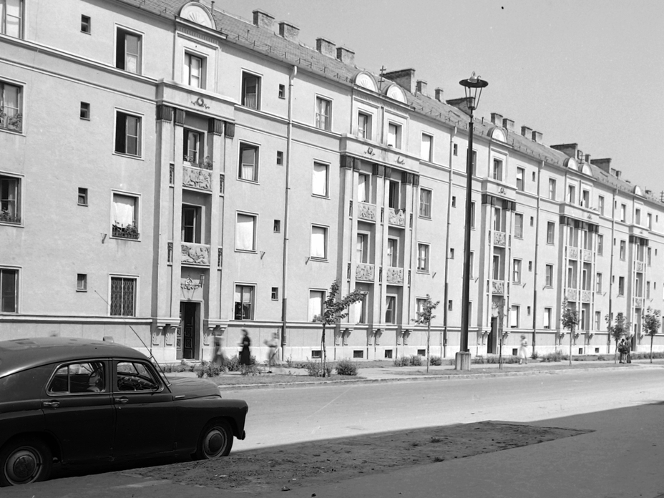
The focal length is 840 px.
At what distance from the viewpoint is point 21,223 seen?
28.0m

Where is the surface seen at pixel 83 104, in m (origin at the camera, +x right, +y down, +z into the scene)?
(-8.61, -5.02, 29.96)

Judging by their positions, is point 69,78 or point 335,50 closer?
point 69,78

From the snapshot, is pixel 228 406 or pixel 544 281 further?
pixel 544 281

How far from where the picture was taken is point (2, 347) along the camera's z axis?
31.5ft

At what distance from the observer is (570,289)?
2405 inches

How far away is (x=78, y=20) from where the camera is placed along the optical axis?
1171 inches

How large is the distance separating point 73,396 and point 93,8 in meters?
23.8

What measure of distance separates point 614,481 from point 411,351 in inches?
1392

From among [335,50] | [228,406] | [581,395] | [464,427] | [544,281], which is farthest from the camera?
[544,281]

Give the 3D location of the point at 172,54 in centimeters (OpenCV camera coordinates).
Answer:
(-613, -752, 3294)

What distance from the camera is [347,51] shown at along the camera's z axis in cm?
4646

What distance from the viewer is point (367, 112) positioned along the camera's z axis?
42.7 meters

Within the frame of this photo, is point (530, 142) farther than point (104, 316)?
Yes

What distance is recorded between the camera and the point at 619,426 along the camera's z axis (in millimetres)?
15274

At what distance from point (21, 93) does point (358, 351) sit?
20081mm

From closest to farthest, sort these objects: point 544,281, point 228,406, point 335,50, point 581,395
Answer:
point 228,406, point 581,395, point 335,50, point 544,281

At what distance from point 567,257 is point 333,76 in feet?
91.6

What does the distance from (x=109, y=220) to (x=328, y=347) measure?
13.0m

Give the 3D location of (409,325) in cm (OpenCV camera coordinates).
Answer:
(419, 413, 4491)

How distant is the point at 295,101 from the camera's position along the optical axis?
125 feet

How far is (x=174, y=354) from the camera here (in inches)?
1285

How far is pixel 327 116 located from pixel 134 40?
36.5 ft
